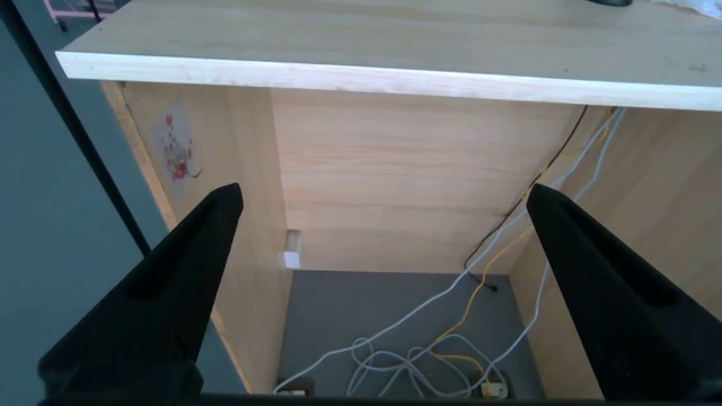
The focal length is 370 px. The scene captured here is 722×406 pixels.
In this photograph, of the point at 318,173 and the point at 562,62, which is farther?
the point at 318,173

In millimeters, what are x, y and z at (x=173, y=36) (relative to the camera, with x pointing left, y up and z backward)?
(128, 119, -249)

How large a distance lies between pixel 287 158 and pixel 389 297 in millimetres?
584

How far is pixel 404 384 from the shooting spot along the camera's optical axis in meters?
1.070

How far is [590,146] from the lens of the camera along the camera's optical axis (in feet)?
2.870

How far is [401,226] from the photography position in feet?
3.711

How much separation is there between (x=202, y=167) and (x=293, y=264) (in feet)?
2.354

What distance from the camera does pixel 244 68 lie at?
230 mm

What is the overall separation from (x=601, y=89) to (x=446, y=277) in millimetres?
1098

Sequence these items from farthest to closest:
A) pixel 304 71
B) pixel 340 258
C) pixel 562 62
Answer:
pixel 340 258, pixel 562 62, pixel 304 71

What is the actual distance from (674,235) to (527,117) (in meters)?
0.370

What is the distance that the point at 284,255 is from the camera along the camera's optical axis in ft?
3.599

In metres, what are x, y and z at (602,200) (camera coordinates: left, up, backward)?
(-0.557, 0.028, -0.863)

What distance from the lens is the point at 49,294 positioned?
115.2 cm

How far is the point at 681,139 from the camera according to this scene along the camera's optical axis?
676 millimetres

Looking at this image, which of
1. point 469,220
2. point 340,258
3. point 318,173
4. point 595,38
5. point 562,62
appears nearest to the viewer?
point 562,62

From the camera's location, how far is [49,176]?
1428 mm

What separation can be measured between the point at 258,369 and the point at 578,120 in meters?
0.920

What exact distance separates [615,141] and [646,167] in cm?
10.5

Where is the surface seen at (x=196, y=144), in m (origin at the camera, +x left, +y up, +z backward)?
(0.186, 0.075, -0.416)

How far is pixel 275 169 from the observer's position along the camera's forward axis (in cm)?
90.7

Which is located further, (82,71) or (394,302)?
(394,302)
